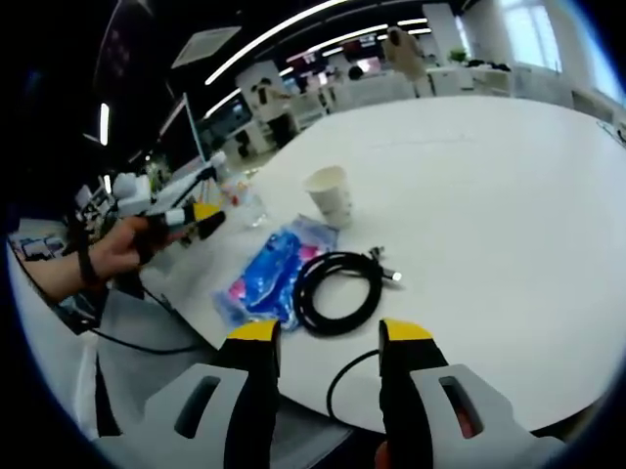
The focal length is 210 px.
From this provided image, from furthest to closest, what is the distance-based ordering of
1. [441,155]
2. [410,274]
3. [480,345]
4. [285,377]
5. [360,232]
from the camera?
[441,155] → [360,232] → [410,274] → [285,377] → [480,345]

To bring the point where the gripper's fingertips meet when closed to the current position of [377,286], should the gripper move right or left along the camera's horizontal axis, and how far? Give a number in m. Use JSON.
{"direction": "right", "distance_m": 0.048}

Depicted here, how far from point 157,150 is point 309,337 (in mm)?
4638

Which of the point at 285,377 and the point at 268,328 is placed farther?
the point at 285,377

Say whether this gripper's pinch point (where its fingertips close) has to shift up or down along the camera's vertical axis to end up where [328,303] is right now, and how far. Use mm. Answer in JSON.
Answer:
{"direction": "down", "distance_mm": 33}

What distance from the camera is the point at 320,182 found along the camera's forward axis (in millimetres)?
305

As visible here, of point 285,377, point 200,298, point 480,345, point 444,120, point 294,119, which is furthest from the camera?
point 294,119

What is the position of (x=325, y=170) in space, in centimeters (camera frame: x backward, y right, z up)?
(-32.0, 0.4, 9.3)

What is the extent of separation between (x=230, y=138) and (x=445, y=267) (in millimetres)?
4652

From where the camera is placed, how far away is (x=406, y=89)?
34.74 inches

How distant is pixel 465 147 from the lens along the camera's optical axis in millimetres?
364

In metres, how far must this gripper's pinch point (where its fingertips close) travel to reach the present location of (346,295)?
0.110

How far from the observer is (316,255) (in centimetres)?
28.7

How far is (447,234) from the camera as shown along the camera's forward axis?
236mm

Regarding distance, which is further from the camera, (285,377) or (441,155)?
(441,155)

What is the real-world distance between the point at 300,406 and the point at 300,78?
3754 mm

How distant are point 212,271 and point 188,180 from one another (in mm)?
313

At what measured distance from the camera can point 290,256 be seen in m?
0.280

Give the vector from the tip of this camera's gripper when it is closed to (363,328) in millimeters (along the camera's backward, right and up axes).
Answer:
(-69, 31, -49)

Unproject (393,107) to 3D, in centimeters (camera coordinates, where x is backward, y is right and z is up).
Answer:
(-79.0, 32.3, 55.2)

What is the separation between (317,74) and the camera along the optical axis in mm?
2868

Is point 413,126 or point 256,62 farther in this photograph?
point 256,62

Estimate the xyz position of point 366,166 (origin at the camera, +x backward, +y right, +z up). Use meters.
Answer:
(-0.448, 0.098, 0.142)

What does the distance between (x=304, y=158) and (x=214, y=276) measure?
1.485 feet

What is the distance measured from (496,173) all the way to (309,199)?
38.1 cm

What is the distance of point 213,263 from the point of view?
1.303 ft

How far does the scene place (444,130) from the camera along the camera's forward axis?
1.500ft
